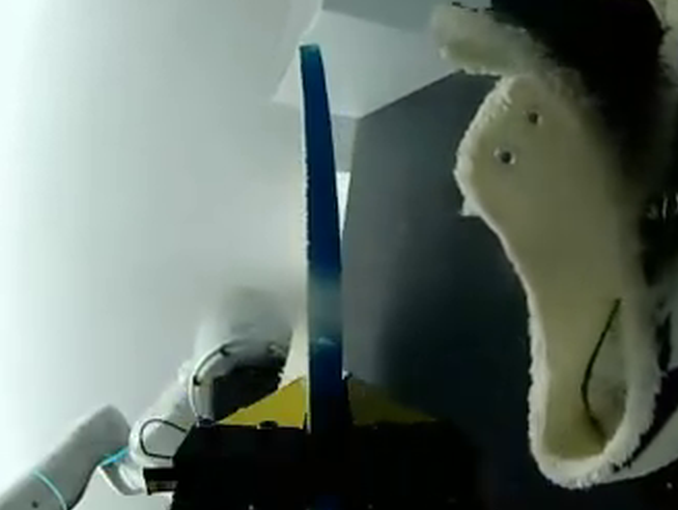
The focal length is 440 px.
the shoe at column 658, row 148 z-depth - 7.4 centimeters
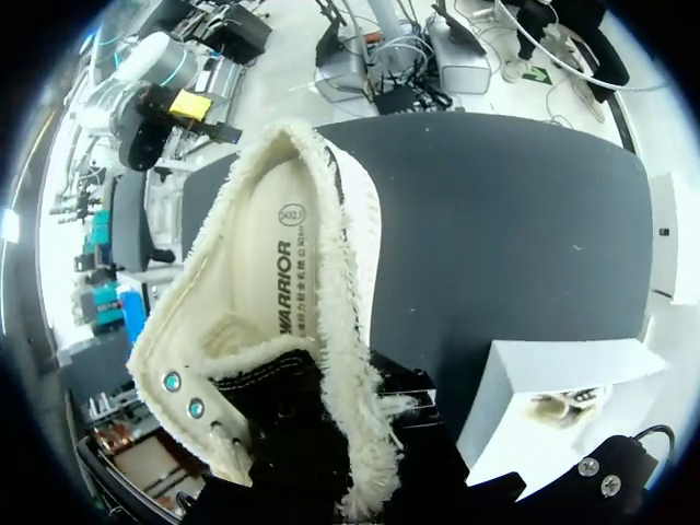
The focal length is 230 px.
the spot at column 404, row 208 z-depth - 33.2 centimeters
